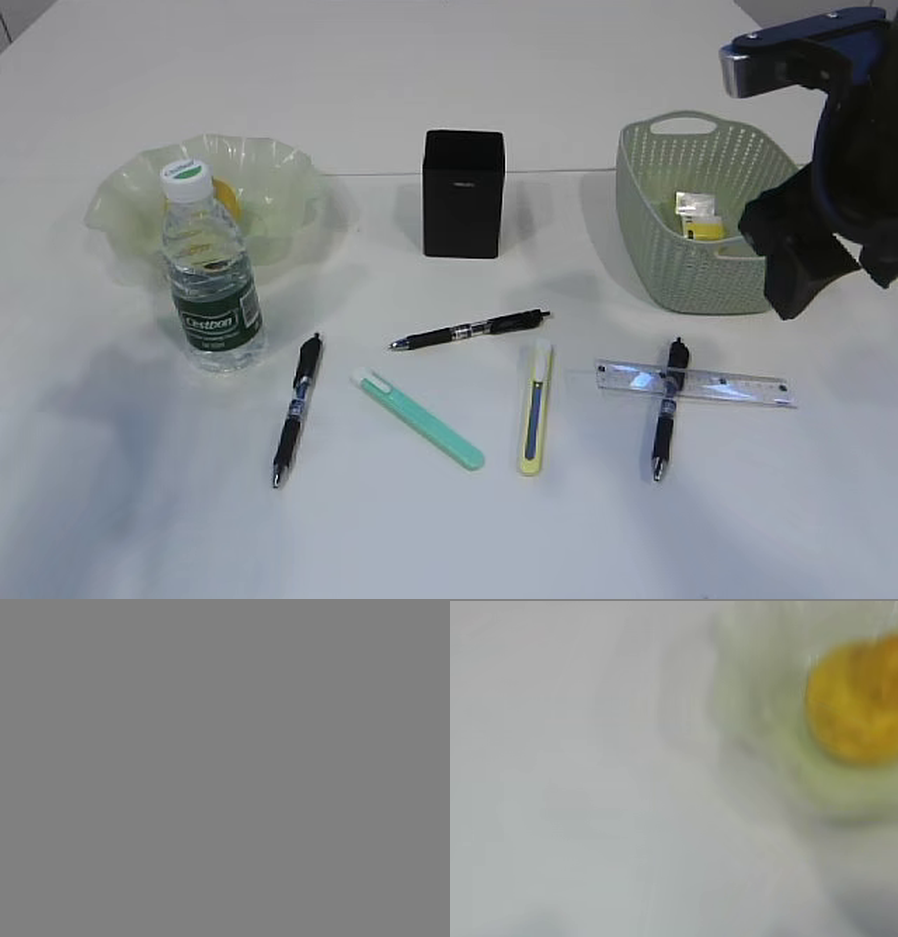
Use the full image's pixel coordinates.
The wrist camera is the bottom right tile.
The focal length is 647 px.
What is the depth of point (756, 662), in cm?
38.6
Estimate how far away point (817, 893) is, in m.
0.336
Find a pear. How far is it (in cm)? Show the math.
Pixel: (868, 698)
Edge pixels: (867, 641), (867, 766)
Span in pixels = 766 - 641 = 125 px
Physical span ≈ 7.0 cm
Depth = focal length · physical span / span in pixels = 647 · 7.0 / 125 = 36.2 cm
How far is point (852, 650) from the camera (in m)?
0.355
